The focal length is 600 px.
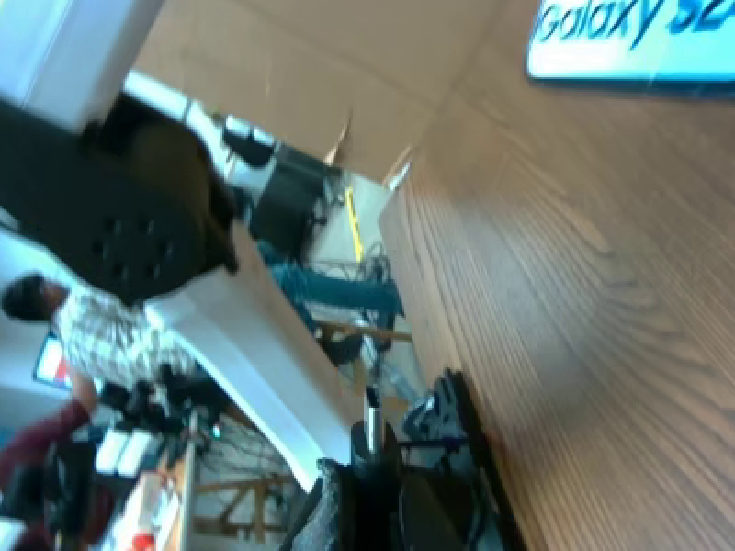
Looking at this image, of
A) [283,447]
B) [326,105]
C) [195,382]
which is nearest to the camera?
[283,447]

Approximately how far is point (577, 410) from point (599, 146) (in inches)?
9.50

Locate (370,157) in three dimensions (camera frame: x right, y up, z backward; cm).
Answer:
(0.6, 17.9, -90.6)

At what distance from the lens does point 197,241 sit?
0.28 m

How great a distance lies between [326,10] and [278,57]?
90 millimetres

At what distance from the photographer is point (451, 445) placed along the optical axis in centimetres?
53.2

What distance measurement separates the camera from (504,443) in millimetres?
522

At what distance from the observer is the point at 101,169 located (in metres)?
0.25

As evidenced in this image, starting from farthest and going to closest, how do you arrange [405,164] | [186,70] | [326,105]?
[405,164]
[326,105]
[186,70]

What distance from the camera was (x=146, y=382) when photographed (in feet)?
6.67

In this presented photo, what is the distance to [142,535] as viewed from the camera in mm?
1767

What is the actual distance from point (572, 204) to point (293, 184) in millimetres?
3460

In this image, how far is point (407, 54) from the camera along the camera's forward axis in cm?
84.6

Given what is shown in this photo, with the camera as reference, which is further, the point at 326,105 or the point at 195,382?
the point at 195,382

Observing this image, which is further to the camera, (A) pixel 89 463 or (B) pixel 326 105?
(A) pixel 89 463

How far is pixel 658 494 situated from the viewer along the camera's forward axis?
1.220ft

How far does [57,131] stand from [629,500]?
0.39 metres

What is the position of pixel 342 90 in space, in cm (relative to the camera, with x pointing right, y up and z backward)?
(-3.4, 26.2, -85.2)

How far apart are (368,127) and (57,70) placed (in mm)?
671

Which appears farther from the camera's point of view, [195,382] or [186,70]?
[195,382]

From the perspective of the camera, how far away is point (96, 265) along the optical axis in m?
0.27

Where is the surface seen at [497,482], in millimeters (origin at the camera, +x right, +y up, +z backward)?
(112, -178, -507)

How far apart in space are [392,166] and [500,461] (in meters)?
0.53
